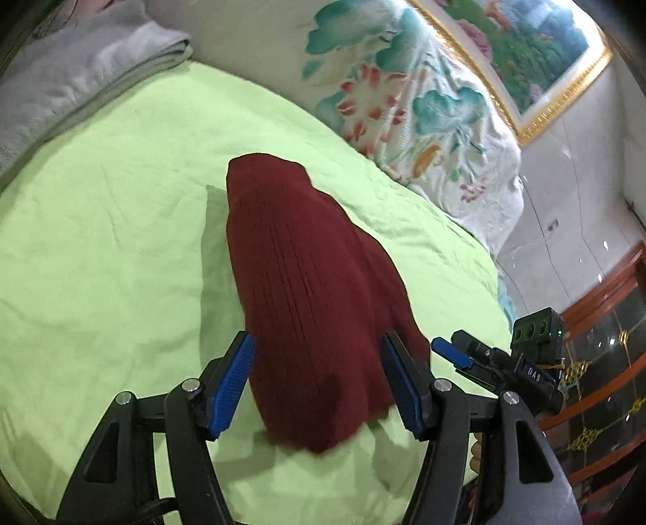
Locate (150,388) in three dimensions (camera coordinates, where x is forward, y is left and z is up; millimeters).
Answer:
(130, 116, -82)

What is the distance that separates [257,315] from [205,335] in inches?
2.13

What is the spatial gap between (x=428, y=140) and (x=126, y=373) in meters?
0.733

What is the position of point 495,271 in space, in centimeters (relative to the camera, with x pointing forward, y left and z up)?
(81.9, -71.4, -0.4)

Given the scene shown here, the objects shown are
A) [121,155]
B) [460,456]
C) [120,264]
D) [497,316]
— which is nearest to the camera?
[460,456]

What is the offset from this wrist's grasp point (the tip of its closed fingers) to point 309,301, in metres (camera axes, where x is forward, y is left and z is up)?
(0.041, 0.005, 0.013)

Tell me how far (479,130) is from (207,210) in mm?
762

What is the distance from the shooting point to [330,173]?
0.431m

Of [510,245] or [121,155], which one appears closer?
[121,155]

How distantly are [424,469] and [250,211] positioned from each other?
20.8cm

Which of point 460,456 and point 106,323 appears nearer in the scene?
point 460,456

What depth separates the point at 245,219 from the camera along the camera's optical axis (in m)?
0.202

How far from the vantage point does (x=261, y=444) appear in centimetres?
15.6

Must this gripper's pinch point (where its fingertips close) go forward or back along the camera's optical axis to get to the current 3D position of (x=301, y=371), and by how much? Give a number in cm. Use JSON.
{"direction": "forward", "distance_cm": 2.1}

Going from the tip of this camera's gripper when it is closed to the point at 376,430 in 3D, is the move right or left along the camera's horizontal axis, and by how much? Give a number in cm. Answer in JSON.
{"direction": "right", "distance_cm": 6.6}

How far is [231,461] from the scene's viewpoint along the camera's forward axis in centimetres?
13.5

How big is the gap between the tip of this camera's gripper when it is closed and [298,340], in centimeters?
3.3

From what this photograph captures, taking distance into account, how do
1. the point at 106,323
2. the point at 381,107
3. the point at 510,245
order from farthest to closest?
the point at 510,245 > the point at 381,107 > the point at 106,323

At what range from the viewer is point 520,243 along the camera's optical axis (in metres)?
1.167

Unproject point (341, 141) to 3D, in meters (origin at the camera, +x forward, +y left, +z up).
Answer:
(0.507, -0.054, 0.290)

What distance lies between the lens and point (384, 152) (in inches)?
21.91

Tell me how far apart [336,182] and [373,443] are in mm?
406

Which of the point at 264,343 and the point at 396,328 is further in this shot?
the point at 396,328

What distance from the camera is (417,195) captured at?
64.7 centimetres

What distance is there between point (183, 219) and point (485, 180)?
870 millimetres

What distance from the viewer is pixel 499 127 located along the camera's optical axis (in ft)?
1.809

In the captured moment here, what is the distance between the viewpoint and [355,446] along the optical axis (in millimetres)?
202
